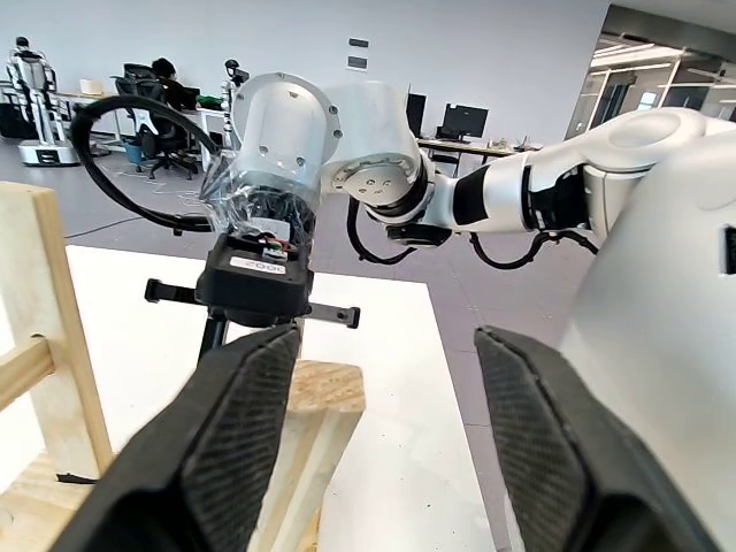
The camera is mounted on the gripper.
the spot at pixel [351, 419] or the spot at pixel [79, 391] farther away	The spot at pixel [79, 391].
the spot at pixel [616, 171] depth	24.7cm.
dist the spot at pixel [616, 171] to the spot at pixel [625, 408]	16.2cm.
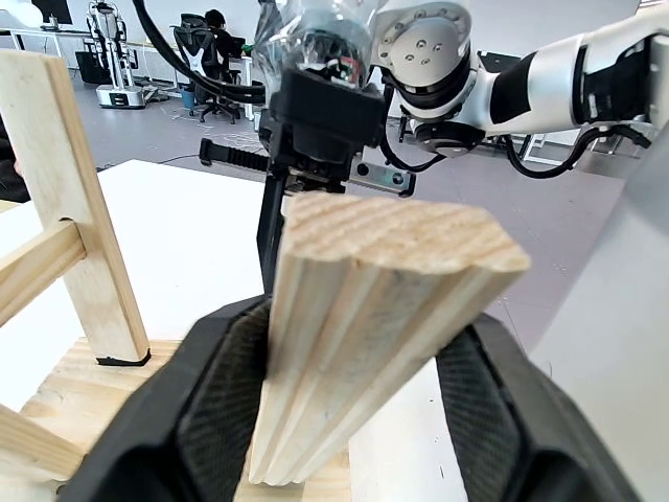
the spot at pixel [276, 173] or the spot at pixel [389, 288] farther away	The spot at pixel [276, 173].
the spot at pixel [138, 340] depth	25.4cm.
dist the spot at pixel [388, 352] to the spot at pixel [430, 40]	23.5cm.
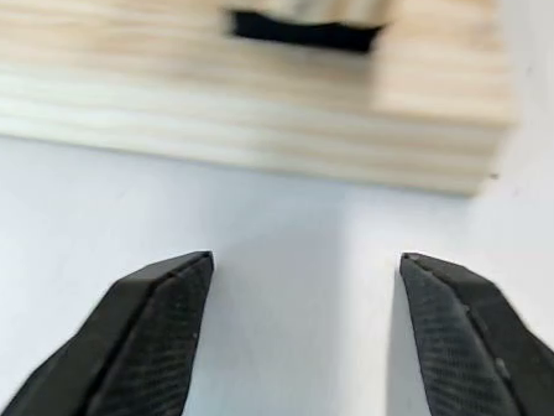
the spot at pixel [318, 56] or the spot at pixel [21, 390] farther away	The spot at pixel [318, 56].
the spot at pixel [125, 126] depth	11.3cm.
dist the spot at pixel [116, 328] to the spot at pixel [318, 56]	7.9cm.
